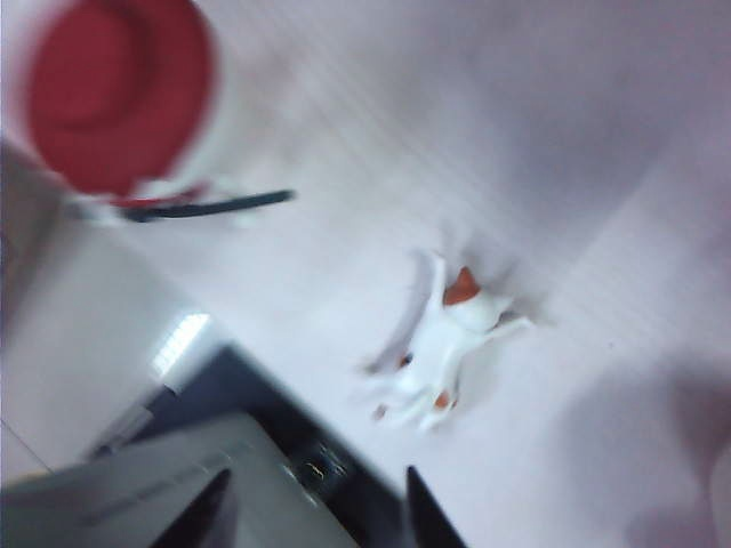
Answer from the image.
Roughly how far is the spot at (19, 203) from the spot at (251, 200) in the actual scene?
1. 15.9 cm 2. 30.5 cm
Answer: 1
please estimate depth for the spot at (514, 531)
1. 5.5 cm 2. 9.7 cm 3. 17.3 cm
Answer: 3
Based on this photo, what's the distance between the spot at (308, 341) and the spot at (173, 73)?
1. 21.5 cm 2. 10.0 cm
Answer: 2
Quick check: how far is the spot at (80, 88) from the spot at (514, 531)?
1. 18.6 cm 2. 30.6 cm
Answer: 1
